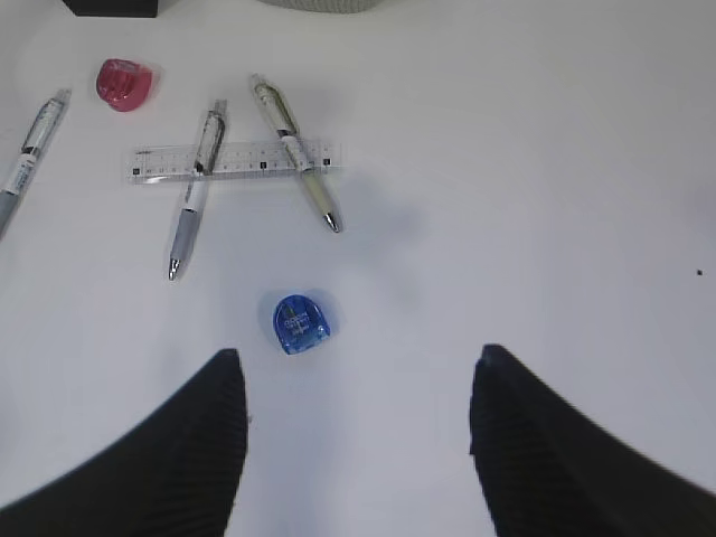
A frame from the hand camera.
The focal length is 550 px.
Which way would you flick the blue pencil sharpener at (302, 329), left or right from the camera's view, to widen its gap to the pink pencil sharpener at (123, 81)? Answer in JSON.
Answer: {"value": "right"}
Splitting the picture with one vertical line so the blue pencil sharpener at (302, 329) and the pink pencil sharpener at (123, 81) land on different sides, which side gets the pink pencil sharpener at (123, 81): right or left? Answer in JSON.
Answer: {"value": "left"}
